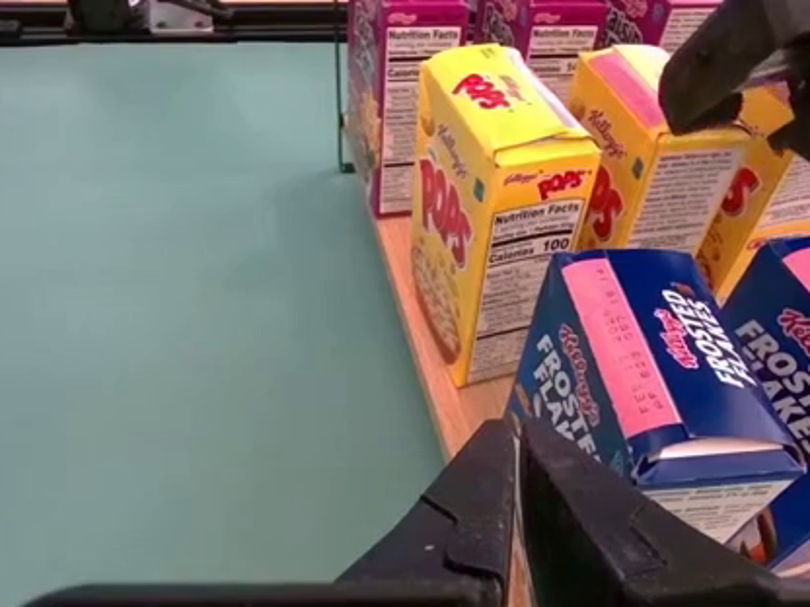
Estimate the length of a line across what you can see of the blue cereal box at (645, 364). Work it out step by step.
True size ≈ 7.9 cm
Endpoints: (537, 301), (797, 453)
Size in pixels = √((797 − 537)² + (453 − 301)²) = 301 px
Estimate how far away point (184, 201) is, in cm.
42.3
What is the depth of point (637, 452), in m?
0.132
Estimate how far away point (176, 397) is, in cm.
32.2
